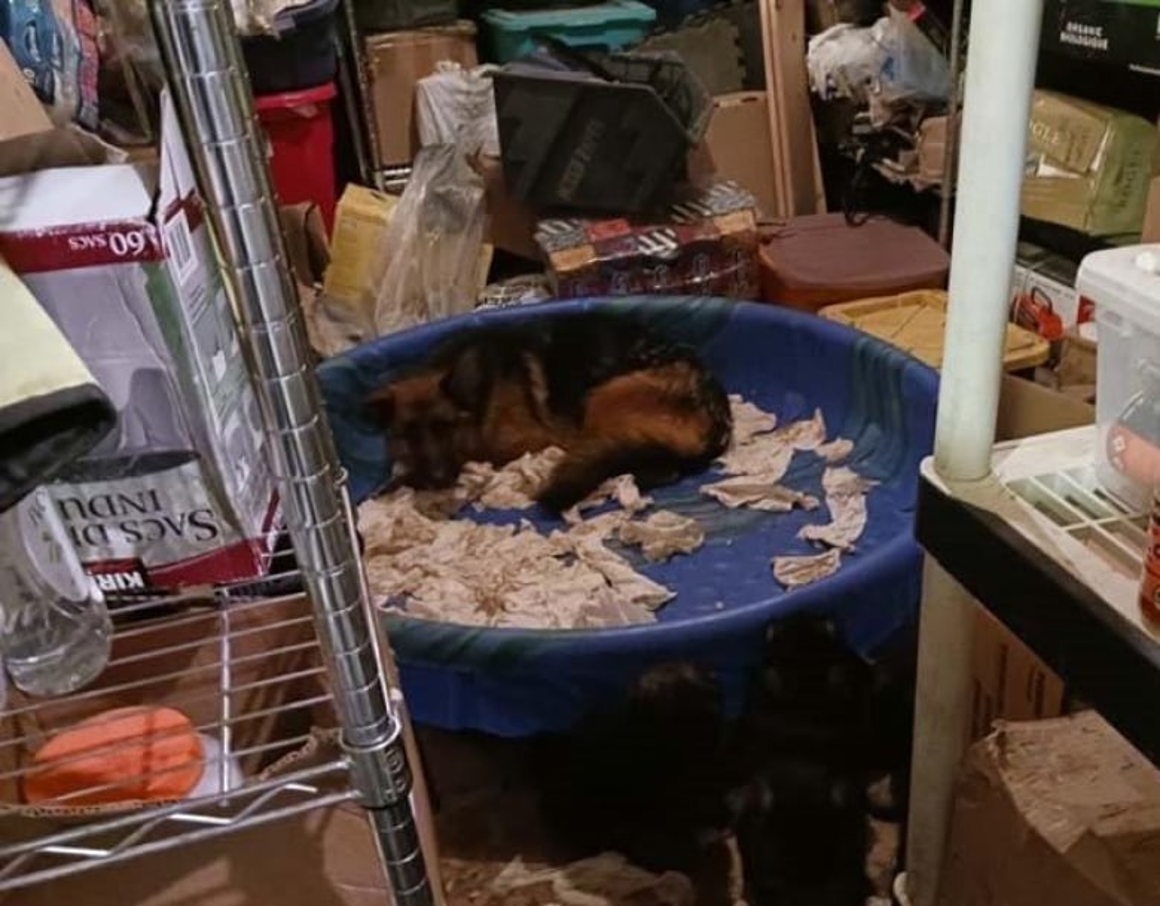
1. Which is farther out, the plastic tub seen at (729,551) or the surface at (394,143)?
The surface at (394,143).
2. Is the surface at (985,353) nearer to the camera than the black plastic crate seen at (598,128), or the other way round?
The surface at (985,353).
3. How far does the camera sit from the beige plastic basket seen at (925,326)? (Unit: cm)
386.2 centimeters.
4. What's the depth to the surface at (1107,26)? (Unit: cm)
355.5 centimeters.
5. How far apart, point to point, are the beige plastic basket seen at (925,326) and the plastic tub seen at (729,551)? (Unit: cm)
74.9 centimeters.
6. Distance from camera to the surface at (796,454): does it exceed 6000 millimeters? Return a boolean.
False
